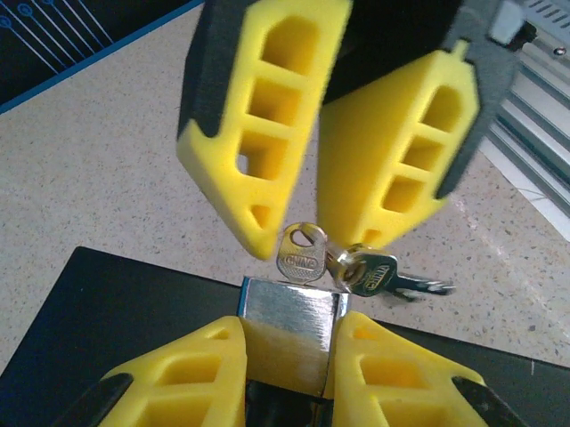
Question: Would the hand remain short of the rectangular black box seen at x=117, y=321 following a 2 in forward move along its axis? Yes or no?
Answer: No.

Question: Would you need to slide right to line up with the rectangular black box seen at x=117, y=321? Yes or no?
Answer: No.

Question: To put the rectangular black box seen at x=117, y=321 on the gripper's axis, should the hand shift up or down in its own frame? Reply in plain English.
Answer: In the gripper's frame, the vertical direction toward the rectangular black box seen at x=117, y=321 is down.

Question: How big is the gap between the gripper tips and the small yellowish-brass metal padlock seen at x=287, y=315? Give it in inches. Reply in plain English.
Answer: The Euclidean distance from the gripper fingertips to the small yellowish-brass metal padlock seen at x=287, y=315 is 0.4 in.

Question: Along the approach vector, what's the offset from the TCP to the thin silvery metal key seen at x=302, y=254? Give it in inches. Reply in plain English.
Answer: In the pointing direction, the distance still to close between the jaws and the thin silvery metal key seen at x=302, y=254 is 0.6 in.

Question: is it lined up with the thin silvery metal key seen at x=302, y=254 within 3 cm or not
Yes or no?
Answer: Yes.

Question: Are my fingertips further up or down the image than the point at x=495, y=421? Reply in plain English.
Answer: The fingertips are further up in the image.

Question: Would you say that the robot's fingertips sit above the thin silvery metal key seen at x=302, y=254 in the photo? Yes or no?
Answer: No.

